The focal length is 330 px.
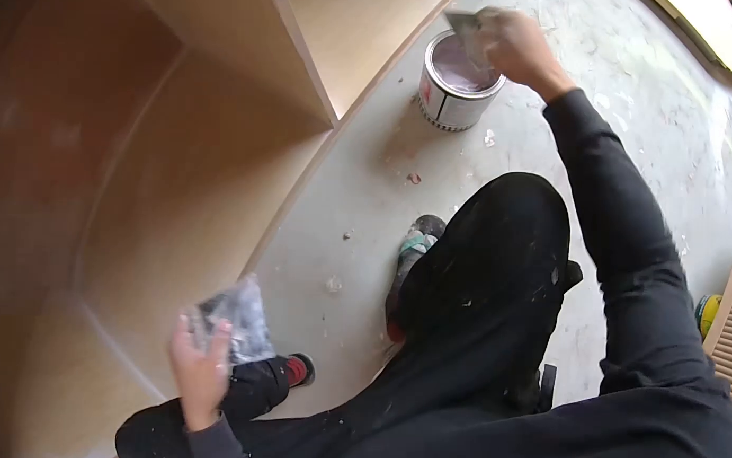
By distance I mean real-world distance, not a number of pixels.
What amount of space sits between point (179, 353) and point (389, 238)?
0.52m

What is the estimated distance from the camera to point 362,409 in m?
0.38

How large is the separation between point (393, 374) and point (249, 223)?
1.489 ft

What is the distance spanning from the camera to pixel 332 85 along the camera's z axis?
1.57m

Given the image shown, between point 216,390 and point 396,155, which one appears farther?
point 396,155

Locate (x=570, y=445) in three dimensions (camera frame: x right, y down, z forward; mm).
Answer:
(143, 161, 164)

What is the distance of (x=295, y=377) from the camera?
2.255 ft

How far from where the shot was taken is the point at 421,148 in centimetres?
73.4

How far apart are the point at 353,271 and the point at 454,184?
303 mm

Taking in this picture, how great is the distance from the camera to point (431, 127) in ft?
2.39

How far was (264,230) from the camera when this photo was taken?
0.69 metres

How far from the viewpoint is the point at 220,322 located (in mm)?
343

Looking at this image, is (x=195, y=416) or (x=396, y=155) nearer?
(x=195, y=416)

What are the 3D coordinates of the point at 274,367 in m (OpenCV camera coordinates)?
(-0.203, 0.296, 0.642)

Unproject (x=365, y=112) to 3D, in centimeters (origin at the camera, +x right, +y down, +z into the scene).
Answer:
(-0.5, -27.7, 74.7)

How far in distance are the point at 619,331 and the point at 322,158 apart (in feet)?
2.19

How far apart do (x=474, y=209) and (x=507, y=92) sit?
1.648 feet

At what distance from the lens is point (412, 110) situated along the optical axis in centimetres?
73.6

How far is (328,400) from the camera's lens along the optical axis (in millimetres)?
723

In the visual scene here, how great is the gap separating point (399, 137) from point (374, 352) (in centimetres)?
50.3
